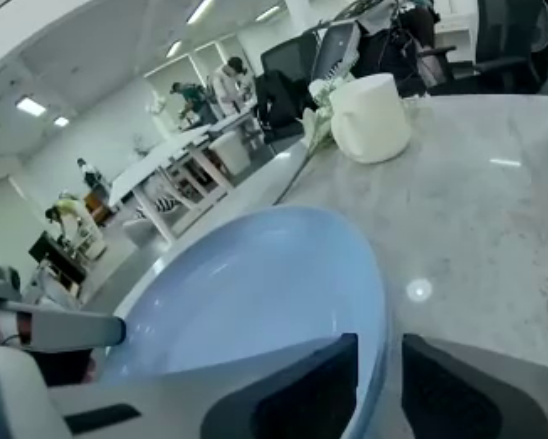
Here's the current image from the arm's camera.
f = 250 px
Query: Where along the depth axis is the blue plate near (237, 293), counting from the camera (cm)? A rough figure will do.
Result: about 20cm
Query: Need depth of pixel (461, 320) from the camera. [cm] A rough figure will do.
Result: about 12cm
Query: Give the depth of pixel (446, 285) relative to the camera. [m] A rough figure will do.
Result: about 0.14m
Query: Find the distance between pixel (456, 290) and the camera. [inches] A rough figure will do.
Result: about 5in
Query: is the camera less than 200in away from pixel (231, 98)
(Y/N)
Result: Y
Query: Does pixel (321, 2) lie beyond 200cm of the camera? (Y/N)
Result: Y
